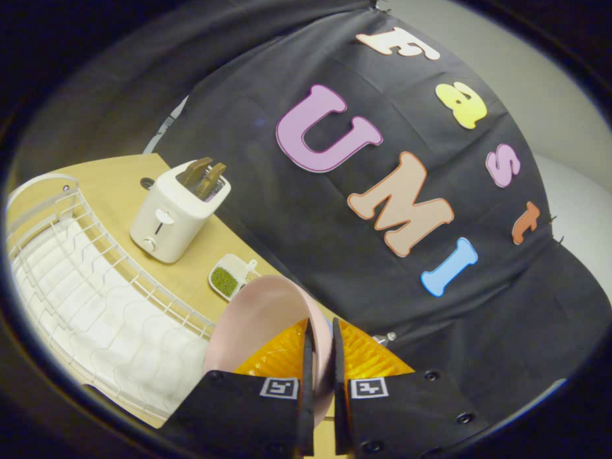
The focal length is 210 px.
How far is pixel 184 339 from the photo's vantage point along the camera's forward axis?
28.4cm

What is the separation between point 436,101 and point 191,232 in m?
1.00

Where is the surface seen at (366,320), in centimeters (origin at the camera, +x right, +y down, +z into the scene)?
(25.5, 45.3, 83.4)

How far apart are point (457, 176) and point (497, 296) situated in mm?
756

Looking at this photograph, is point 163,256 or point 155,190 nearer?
point 155,190

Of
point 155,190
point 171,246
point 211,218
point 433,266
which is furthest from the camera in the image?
point 433,266

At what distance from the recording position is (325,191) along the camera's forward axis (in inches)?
29.61

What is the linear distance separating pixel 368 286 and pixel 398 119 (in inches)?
30.30

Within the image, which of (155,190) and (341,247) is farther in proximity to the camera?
(341,247)

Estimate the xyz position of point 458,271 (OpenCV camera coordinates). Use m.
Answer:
(0.663, 0.207, 0.753)

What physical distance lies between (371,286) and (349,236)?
26.1 cm

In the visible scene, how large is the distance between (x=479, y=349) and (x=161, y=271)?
1.26 metres

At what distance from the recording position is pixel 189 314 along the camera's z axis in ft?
1.10

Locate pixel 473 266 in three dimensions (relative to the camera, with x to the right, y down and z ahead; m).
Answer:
(0.745, 0.188, 0.739)

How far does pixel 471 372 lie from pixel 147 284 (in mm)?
1244

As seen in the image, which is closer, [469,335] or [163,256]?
[163,256]

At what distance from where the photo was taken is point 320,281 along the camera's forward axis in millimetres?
841

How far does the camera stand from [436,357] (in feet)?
2.38

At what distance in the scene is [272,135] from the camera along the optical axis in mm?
699

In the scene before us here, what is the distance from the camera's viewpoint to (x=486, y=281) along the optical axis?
2.367 feet

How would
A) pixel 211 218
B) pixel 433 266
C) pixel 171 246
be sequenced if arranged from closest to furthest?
pixel 171 246
pixel 211 218
pixel 433 266

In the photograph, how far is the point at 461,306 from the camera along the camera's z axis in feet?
2.52

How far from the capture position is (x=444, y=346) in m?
0.74
